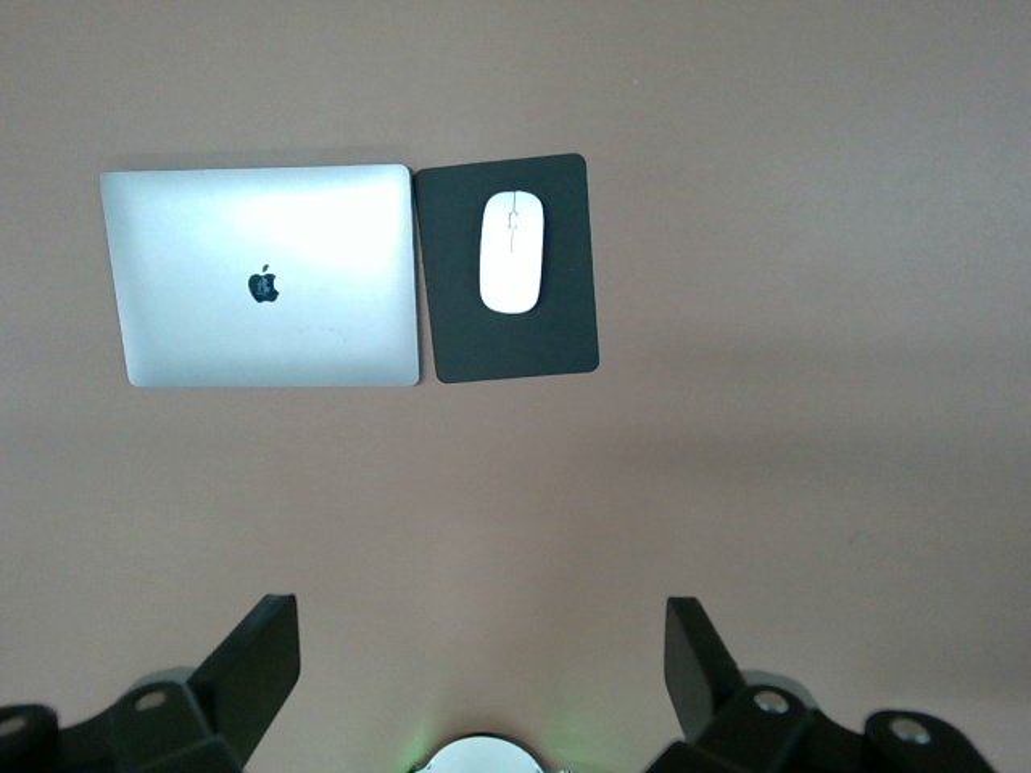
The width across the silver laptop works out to 21.0 centimeters.
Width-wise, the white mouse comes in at 5.8 centimeters.
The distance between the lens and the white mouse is 58.7 centimeters.
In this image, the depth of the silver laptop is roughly 61.1 centimeters.
